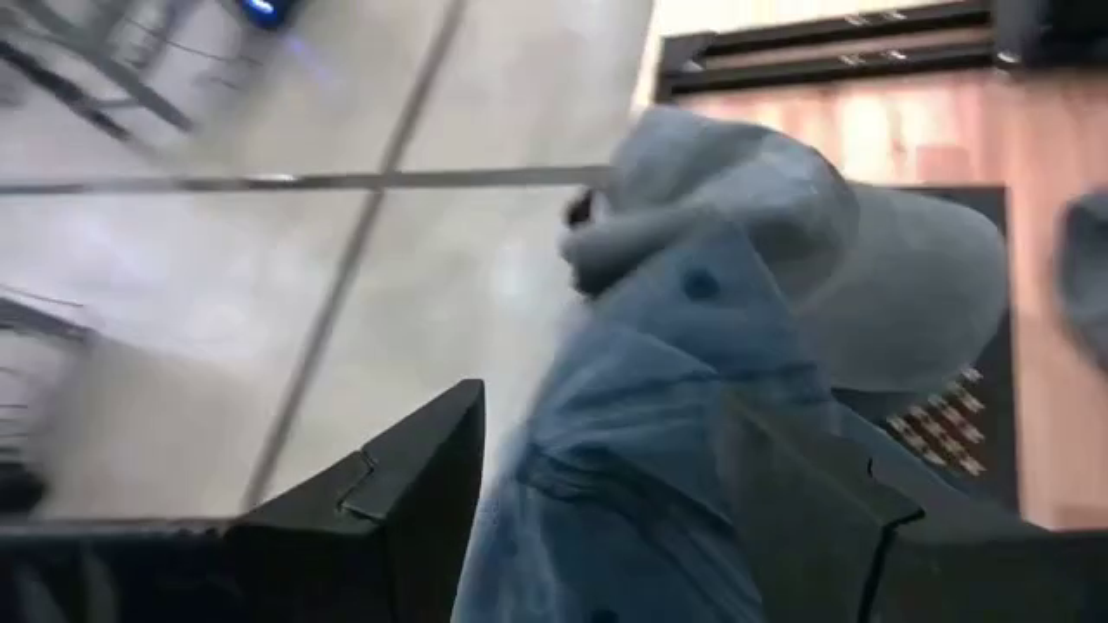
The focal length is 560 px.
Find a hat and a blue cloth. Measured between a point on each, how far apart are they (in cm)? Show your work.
Hat: pixel (887, 258), depth: about 24.6 cm
Blue cloth: pixel (601, 545), depth: about 16.8 cm
Gap in the image plane: about 16.3 cm
Depth gap = 24.6 - 16.8 = 7.8 cm
Straight-line distance = sqrt(gap in the image plane^2 + depth gap^2) = sqrt(16.3^2 + 7.8^2) = 18.1 cm
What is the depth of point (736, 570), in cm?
16.5
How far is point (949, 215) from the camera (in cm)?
27.3
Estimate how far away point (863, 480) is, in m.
0.07
